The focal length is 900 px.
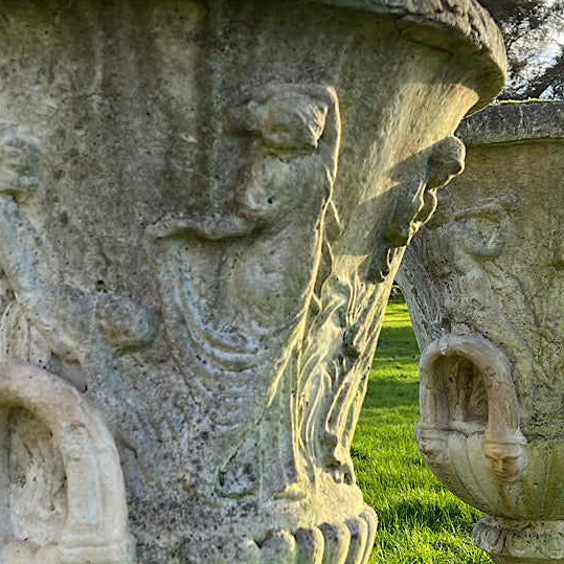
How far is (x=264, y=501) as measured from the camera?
59.3 inches

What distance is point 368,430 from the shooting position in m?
7.11

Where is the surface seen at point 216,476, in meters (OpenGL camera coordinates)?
(-0.11, -0.32, -1.46)

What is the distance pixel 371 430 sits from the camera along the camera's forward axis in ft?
23.3

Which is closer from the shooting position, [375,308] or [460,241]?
[375,308]

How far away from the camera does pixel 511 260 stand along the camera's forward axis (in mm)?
2601

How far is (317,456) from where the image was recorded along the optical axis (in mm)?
1641

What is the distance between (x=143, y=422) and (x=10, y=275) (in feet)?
1.04

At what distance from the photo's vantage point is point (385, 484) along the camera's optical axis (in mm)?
5381

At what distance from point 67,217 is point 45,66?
0.74 ft

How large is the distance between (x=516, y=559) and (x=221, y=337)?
179cm

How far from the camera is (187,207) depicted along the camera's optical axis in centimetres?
144

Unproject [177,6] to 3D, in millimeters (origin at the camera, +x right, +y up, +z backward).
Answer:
(-150, 395, -1346)

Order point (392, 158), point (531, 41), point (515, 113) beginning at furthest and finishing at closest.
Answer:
point (531, 41), point (515, 113), point (392, 158)

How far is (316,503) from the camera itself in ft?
5.23

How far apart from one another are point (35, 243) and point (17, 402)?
255 mm

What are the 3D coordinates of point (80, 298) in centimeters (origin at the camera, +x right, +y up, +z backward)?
(-32, -3, -145)

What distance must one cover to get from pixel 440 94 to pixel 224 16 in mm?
490

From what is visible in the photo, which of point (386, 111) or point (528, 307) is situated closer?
point (386, 111)

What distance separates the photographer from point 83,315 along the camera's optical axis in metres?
1.44

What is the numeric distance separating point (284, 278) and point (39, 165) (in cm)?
42

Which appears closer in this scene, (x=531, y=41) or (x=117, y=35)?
(x=117, y=35)

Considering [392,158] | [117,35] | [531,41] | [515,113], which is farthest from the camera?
[531,41]
